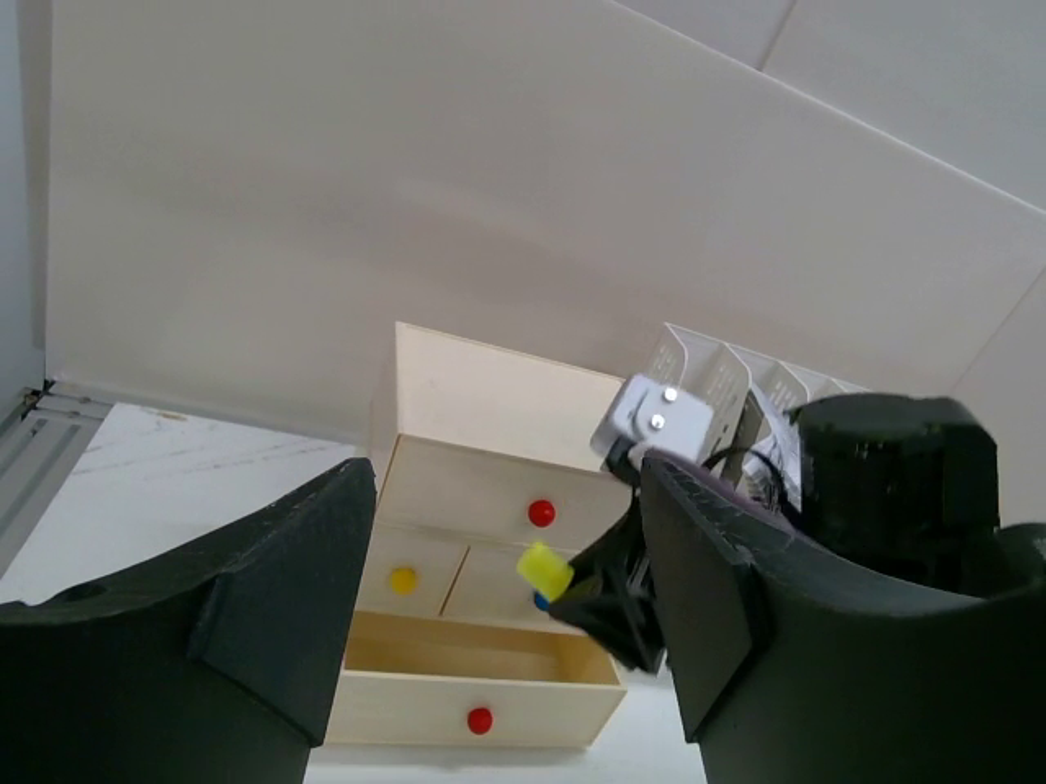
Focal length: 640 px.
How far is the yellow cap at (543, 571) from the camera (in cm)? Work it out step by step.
Physical size: about 2.5 cm
Endpoints: (530, 585), (559, 556)
Apparent size = sqrt((559 - 530)^2 + (585 - 556)^2) = 41 px
Distance from the camera = focal length * physical size / apparent size = 640 * 2.5 / 41 = 39.0 cm
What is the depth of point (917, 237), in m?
0.810
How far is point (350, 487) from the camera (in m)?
0.129
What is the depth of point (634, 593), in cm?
31.0
